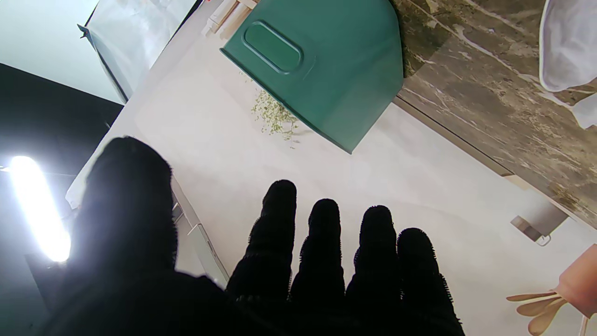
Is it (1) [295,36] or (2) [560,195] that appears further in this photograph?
(2) [560,195]

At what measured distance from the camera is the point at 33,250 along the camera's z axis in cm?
188.2

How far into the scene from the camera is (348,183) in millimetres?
619

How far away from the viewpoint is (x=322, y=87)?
10.21 inches

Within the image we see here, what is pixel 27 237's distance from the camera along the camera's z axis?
189.8 cm

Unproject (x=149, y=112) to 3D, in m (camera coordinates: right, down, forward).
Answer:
(-0.648, -0.255, 1.078)

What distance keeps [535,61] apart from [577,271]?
422 mm

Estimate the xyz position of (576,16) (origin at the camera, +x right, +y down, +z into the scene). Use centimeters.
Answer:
(12.0, -6.8, 10.7)

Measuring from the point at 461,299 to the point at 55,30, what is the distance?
296.2 cm

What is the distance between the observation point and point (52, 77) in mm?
2195

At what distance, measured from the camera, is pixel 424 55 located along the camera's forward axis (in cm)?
29.8

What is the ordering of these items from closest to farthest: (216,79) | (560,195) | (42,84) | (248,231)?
(560,195), (248,231), (216,79), (42,84)

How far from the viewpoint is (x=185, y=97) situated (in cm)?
97.5

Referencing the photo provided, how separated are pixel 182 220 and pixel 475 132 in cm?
86.0

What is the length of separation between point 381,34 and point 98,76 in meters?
2.867

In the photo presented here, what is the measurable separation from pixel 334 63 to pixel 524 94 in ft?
0.569

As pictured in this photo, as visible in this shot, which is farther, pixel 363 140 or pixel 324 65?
pixel 363 140

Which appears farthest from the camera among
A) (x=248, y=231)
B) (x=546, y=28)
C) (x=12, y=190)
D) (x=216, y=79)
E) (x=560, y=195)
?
(x=12, y=190)

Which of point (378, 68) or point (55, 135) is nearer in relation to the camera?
point (378, 68)

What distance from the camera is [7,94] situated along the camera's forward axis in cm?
208.2

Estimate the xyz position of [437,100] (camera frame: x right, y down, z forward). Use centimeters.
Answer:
(20.4, -10.9, 38.3)

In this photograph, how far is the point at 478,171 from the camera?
0.493 m

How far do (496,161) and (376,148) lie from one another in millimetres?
235
